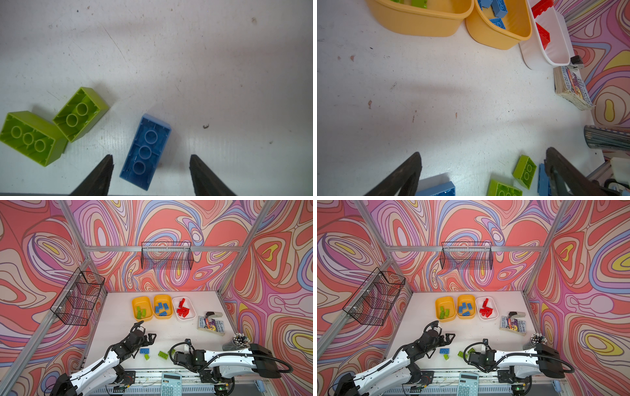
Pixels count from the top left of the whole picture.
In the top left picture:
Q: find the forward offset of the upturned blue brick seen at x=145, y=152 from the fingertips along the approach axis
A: Approximately 1.5cm.
